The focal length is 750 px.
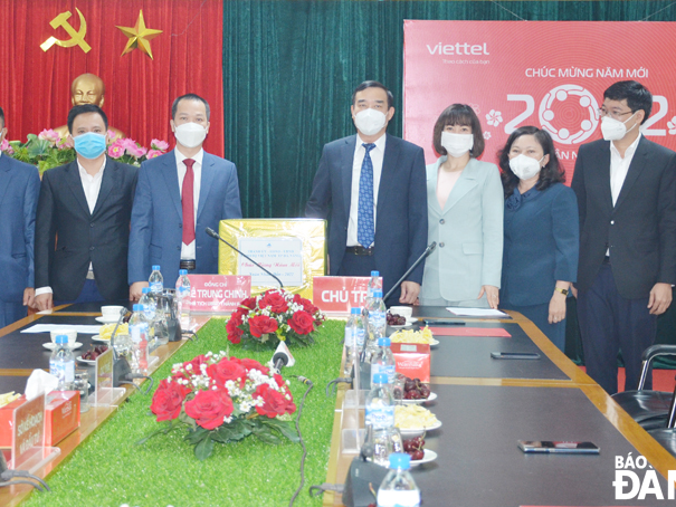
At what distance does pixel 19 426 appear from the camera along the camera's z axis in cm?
135

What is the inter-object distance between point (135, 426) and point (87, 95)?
4.19m

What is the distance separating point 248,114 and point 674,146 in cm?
305

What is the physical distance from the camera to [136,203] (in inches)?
141

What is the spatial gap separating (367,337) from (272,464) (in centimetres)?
83

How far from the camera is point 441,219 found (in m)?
3.64

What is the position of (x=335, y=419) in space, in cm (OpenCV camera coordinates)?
(-1, 38, 171)

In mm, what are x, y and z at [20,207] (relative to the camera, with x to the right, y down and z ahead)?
(-1581, -231, 3701)

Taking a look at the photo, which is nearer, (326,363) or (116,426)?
(116,426)

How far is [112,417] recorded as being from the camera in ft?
5.68

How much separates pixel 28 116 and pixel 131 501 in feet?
16.5

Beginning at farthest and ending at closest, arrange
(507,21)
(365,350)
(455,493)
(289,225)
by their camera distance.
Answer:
(507,21) > (289,225) > (365,350) > (455,493)

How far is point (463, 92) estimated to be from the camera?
5316 mm

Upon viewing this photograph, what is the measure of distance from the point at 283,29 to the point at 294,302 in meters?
3.51

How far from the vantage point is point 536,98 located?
5331 millimetres

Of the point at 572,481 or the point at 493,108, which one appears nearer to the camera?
the point at 572,481

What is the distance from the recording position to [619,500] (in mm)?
1257

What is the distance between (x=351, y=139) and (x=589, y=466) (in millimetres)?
2608

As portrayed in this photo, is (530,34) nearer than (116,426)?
No

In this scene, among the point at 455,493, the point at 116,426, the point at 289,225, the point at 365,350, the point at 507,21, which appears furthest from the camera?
the point at 507,21

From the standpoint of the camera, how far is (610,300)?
12.2 feet

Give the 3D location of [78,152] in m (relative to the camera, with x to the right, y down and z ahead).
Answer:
(-1.28, -0.50, 3.67)

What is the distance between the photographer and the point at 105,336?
7.99 feet
